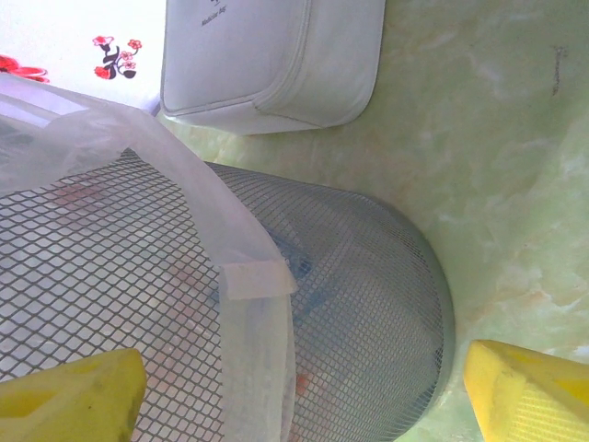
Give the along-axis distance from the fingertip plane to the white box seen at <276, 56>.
21.8 cm
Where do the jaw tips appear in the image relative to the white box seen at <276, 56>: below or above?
below
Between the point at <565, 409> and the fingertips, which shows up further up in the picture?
the fingertips
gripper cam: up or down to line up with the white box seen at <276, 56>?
up
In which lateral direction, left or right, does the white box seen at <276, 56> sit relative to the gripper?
left
